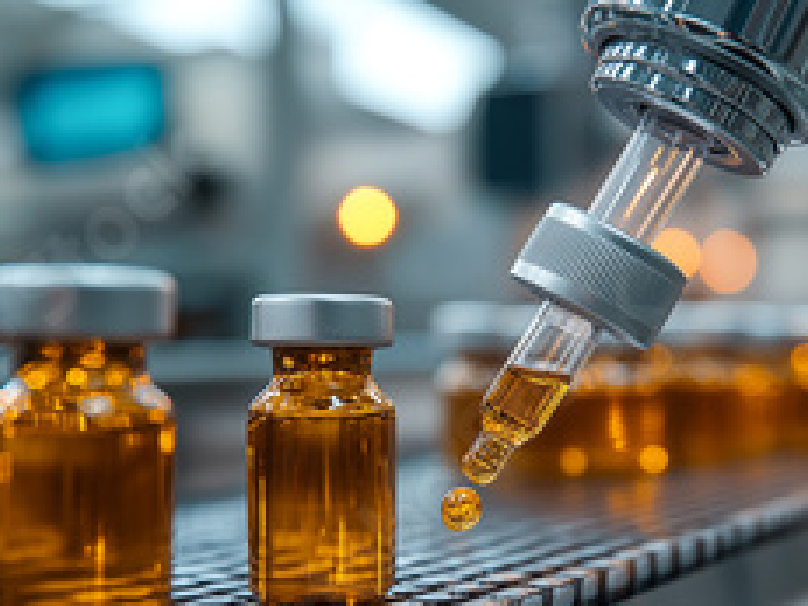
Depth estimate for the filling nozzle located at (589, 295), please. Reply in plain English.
Close to 22.8 cm.
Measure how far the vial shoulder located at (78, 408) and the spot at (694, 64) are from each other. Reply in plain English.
It comes to 9.1 cm.
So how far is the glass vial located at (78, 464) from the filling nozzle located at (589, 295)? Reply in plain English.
About 6.9 cm.
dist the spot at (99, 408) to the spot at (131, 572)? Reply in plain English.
Estimated: 2.2 cm.
